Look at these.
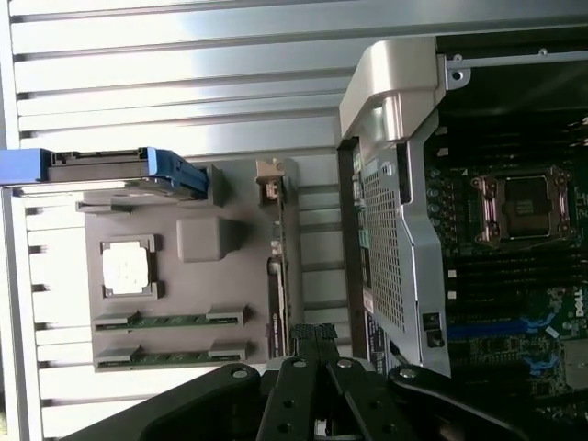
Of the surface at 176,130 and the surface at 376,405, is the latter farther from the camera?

No

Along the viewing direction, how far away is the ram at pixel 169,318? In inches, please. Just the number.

14.0

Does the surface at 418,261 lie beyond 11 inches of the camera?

No

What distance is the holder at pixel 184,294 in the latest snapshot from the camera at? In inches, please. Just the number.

14.2

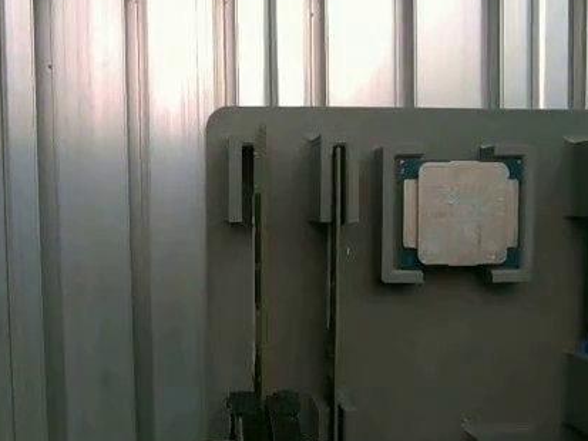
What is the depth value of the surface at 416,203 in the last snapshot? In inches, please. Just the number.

9.4

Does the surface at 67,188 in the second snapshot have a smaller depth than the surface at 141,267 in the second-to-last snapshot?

Yes

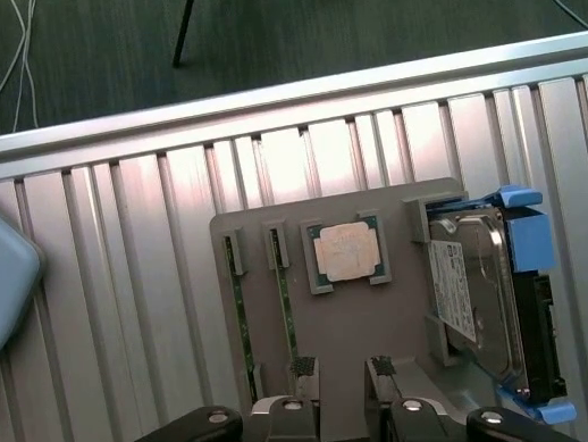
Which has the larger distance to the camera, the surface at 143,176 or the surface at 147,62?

surface at 147,62

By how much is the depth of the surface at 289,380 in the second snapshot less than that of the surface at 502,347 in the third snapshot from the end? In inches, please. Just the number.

4.5

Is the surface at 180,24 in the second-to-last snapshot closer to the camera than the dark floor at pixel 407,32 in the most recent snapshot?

Yes

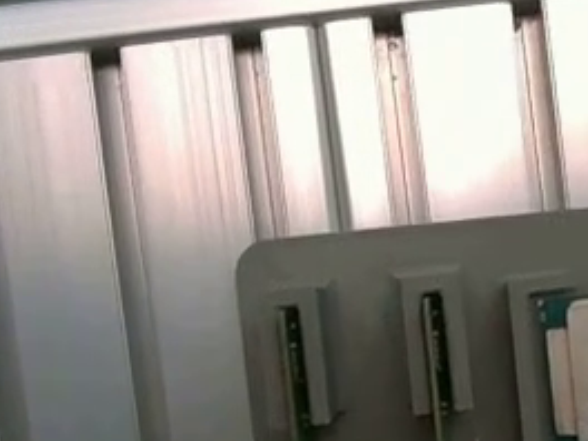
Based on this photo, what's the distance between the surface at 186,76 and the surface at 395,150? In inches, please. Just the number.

2.5

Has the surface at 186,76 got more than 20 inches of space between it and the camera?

No

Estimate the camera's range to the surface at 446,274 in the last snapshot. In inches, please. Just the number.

8.5

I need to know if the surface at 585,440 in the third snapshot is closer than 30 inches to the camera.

Yes

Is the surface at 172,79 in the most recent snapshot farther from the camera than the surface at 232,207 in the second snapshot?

Yes

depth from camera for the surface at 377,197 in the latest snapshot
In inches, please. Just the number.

9.9

